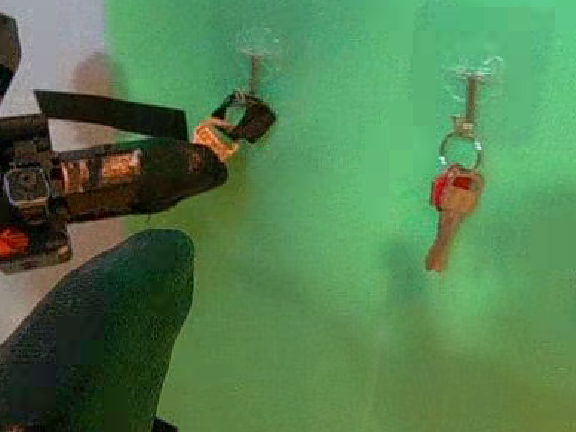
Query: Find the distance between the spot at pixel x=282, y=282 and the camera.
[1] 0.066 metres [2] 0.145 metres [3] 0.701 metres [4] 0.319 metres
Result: [4] 0.319 metres
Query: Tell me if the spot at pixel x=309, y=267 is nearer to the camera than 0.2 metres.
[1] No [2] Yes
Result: [1] No
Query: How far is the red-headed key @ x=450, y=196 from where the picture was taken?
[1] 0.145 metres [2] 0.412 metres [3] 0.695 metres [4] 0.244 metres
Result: [4] 0.244 metres
